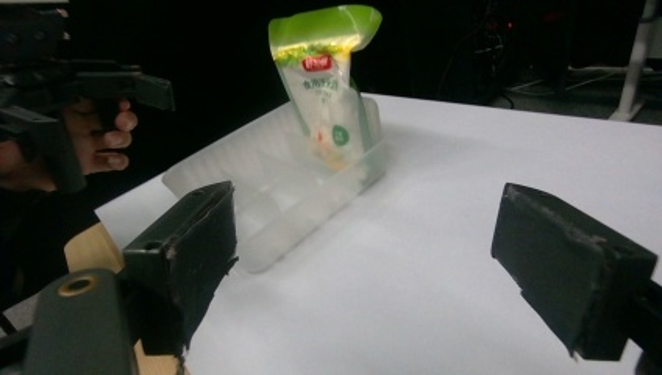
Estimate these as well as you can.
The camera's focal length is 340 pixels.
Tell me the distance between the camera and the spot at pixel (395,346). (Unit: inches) About 9.8 in.
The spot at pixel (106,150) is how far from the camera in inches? About 12.9 in.
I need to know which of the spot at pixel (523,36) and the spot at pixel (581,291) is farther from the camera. The spot at pixel (523,36).
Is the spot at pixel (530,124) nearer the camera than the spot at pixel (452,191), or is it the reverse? The spot at pixel (452,191).
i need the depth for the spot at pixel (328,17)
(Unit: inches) About 14.6 in.
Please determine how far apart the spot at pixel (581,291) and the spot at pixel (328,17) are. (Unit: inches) About 14.6 in.
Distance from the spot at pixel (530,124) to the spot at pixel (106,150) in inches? About 19.4 in.
